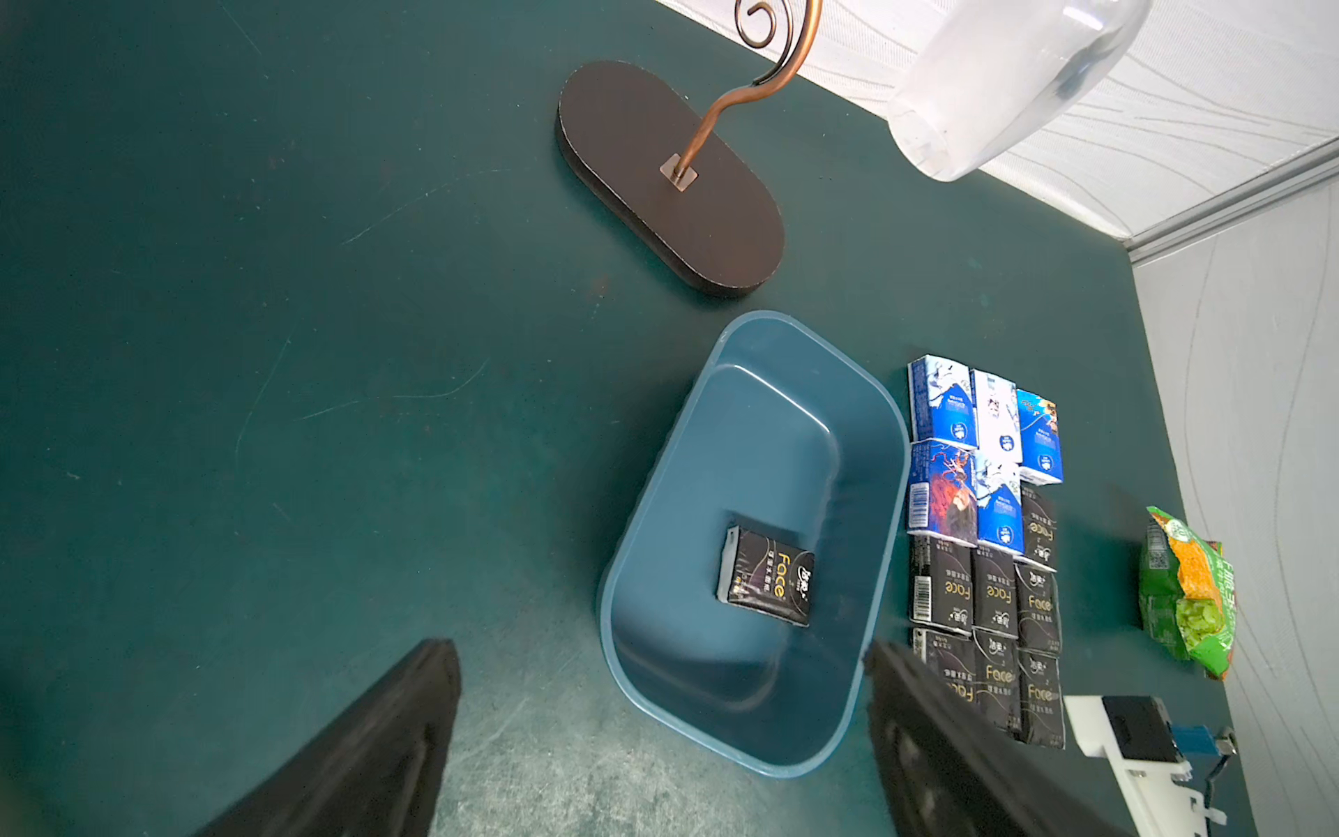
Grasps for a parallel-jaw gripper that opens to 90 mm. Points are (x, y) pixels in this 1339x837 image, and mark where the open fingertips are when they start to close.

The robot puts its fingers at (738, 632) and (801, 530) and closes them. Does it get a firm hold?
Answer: Yes

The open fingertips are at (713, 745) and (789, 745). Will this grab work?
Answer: No

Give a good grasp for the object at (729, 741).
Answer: [[743, 503], [756, 642]]

